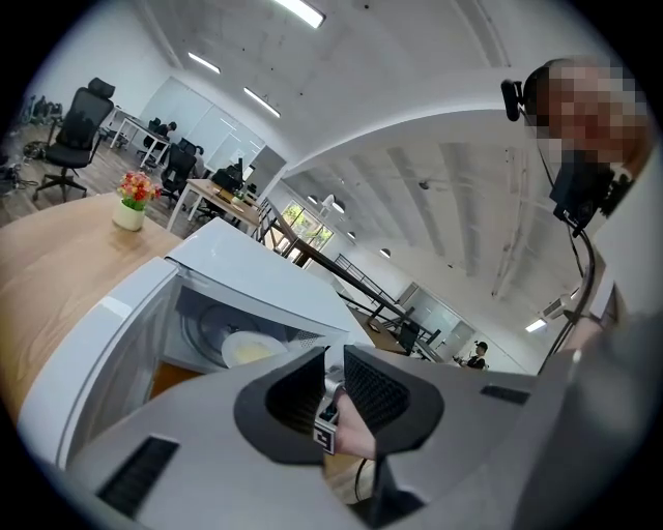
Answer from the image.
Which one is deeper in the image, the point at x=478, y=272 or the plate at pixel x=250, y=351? The point at x=478, y=272, it's more distant.
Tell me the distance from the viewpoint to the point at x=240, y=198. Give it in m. The depth is 1.86 m.
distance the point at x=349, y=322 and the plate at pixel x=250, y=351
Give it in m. Approximately 0.26 m.
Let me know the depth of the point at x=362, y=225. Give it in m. I'd estimate 6.66 m.
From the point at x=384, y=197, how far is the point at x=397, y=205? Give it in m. It's about 0.49 m.
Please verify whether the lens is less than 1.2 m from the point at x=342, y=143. No.
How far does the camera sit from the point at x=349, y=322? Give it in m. Around 0.39 m.
